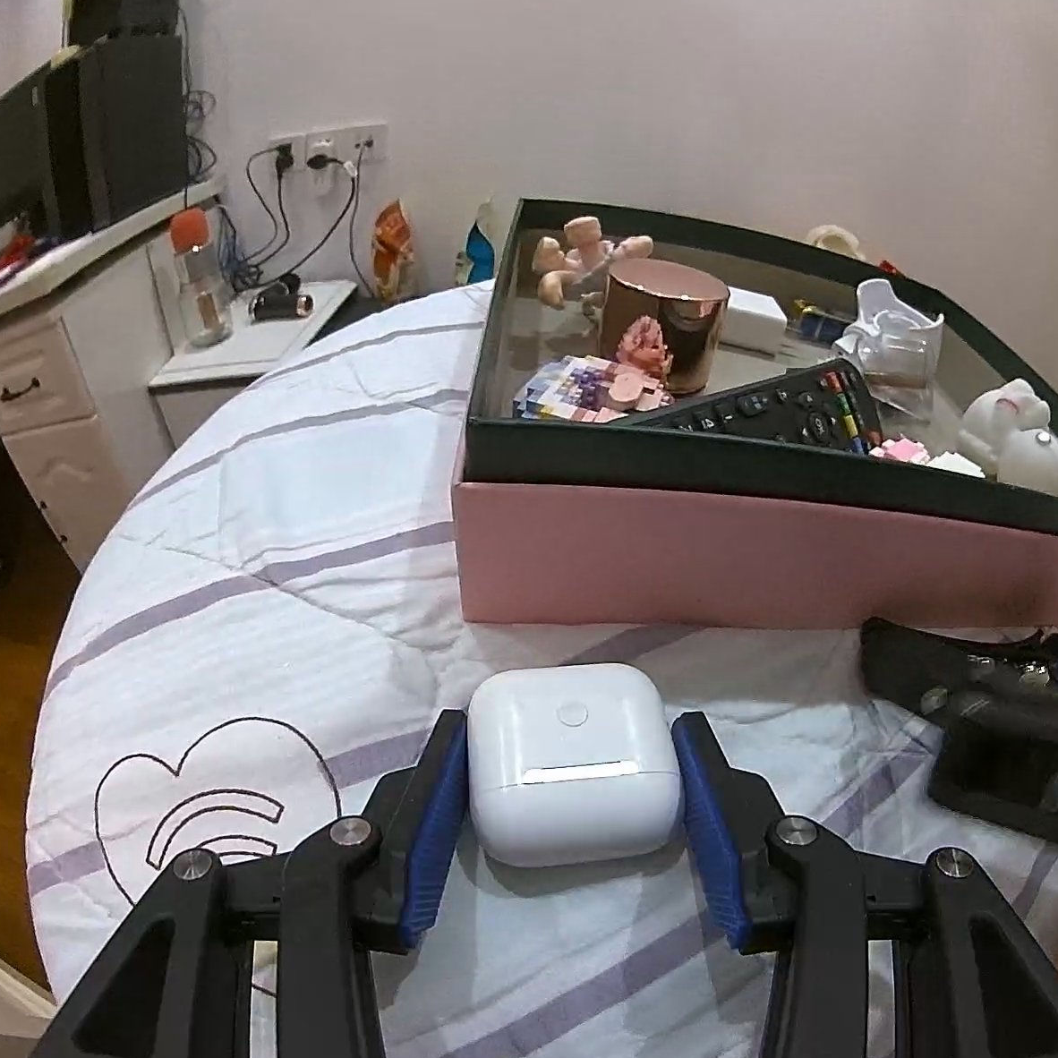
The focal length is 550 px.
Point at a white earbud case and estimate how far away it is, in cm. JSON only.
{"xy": [573, 760], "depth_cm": 9.8}
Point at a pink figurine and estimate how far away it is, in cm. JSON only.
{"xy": [581, 256], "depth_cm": 20.7}
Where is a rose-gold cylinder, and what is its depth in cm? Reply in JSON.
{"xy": [669, 321], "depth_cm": 17.4}
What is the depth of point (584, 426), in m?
0.102
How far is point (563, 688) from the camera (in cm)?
10.8
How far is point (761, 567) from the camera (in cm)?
12.7
